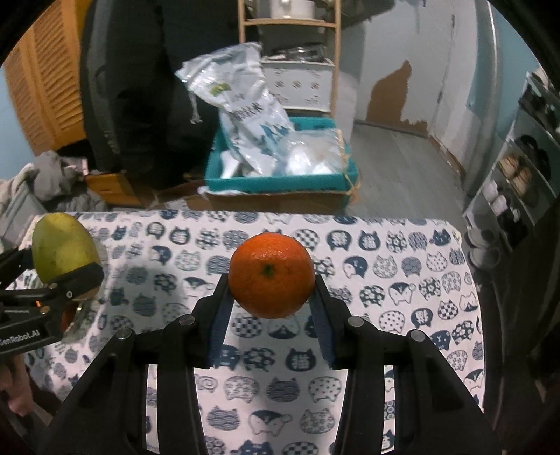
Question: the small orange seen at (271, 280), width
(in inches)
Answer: Maybe 1.6 in.

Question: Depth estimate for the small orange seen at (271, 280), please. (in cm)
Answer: 9.3 cm or so.

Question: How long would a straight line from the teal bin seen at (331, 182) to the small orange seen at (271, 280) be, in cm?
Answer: Roughly 41.6 cm in a straight line.

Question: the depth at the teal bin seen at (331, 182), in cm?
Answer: Estimated at 46.6 cm.

